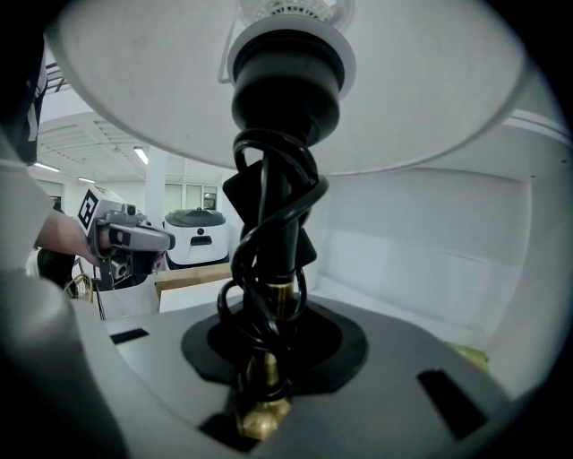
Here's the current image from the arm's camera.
Q: Can you tell if pixel (184, 212) is closer to the camera than pixel (325, 221)?
1: Yes
2: No
A: 2
Q: Of pixel (370, 209) and pixel (166, 265), which is a longer way from the camera?
1: pixel (166, 265)
2: pixel (370, 209)
A: 1
Q: From this vantage point, how far off is pixel (175, 299)?
1: 204 mm
2: 381 mm
A: 2
